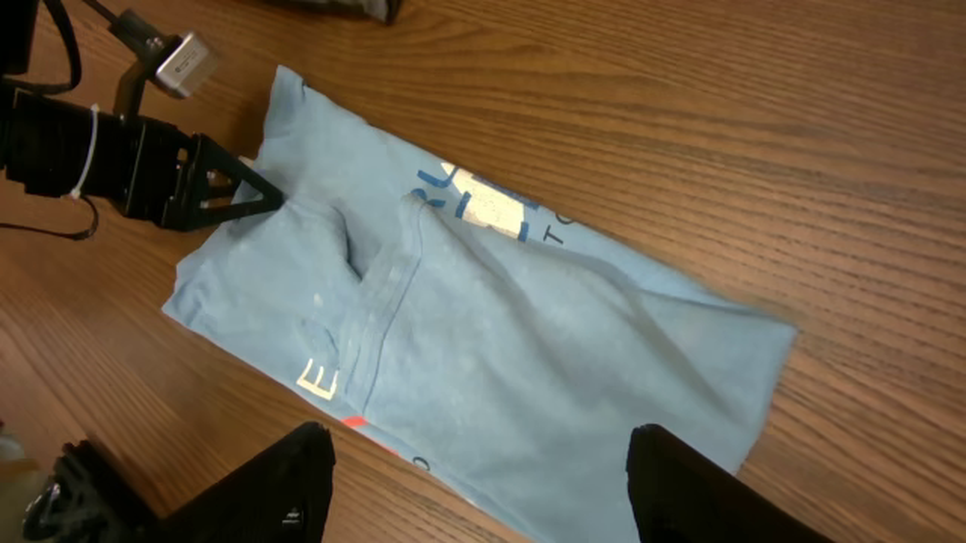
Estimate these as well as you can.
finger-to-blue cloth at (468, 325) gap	23.0 centimeters
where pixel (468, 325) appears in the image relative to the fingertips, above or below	above
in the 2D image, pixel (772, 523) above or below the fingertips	below
